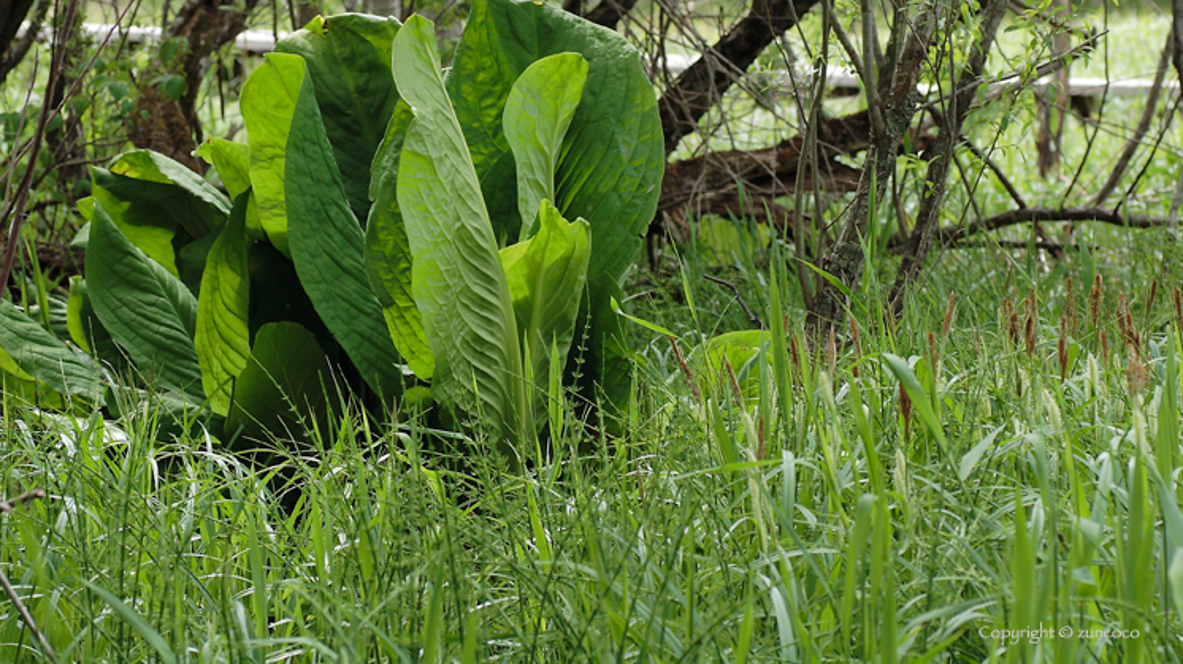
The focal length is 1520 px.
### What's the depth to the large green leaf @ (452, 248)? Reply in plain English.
About 2.52 m.

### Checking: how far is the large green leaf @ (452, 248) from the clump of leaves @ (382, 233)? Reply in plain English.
Roughly 0.18 m.

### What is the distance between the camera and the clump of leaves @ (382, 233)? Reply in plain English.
Roughly 2.64 m from the viewpoint.

